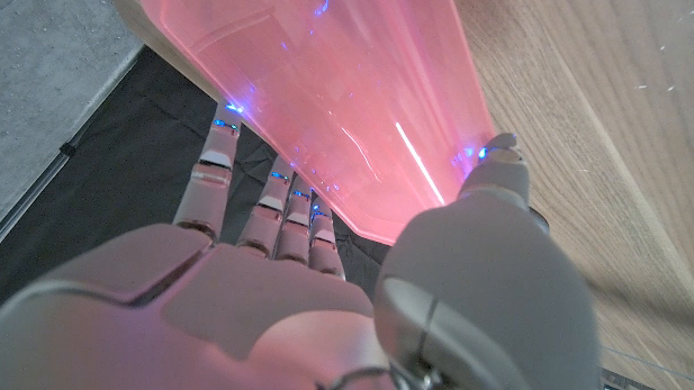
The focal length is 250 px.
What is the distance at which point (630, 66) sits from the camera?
0.183m

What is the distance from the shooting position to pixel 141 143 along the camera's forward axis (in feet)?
2.207

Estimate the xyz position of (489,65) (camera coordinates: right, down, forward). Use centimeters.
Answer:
(12.7, -10.7, 23.0)

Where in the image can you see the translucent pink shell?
(333, 93)

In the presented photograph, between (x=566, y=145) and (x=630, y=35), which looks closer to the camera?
(x=630, y=35)

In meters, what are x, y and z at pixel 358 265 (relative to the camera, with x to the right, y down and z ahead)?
(0.040, 0.241, 0.909)

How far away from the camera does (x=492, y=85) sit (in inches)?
9.59

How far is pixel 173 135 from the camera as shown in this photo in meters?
0.693

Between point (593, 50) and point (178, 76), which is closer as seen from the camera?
point (593, 50)

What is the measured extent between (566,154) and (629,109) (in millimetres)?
65

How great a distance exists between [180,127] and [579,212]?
876mm

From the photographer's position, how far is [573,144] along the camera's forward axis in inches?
9.95

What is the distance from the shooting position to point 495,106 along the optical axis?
258 millimetres

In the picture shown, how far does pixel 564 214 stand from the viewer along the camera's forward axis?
0.342 m

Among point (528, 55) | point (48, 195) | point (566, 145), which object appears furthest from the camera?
point (48, 195)

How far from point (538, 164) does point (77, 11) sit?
831 millimetres

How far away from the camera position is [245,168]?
754mm

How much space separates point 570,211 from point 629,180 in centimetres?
8.4
